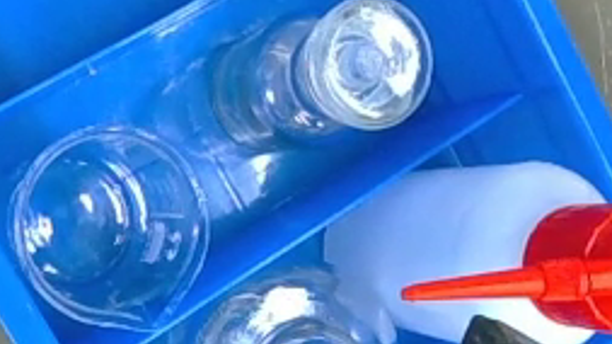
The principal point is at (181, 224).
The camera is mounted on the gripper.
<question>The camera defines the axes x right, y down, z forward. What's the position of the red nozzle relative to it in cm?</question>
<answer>(10.4, 1.1, 22.9)</answer>
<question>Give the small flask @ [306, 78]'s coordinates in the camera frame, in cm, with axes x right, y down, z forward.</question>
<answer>(3.6, -4.2, 27.4)</answer>
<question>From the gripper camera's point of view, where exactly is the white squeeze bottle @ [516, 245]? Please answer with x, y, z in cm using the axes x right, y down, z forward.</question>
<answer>(9.2, 0.6, 26.0)</answer>
